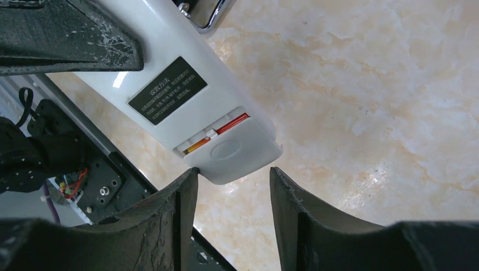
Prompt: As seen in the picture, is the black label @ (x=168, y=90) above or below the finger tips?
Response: above

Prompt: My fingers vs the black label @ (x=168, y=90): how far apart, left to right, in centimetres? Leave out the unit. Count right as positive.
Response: -2.8

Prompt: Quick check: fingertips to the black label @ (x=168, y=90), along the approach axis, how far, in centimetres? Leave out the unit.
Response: 0.6

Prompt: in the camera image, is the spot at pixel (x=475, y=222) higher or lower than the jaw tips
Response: lower

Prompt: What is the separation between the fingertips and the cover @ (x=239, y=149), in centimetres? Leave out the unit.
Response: 2.3

